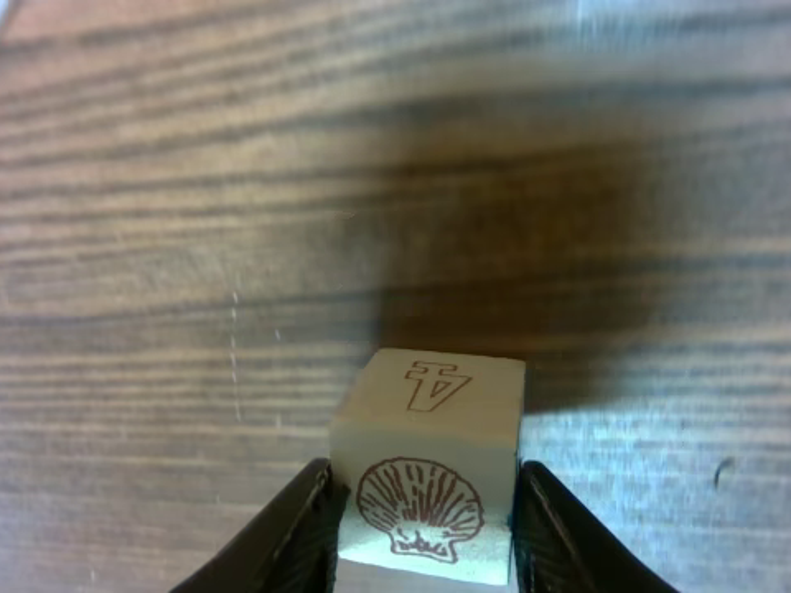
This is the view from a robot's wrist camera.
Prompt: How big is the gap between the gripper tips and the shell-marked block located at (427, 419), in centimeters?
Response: About 1.7cm straight-line.

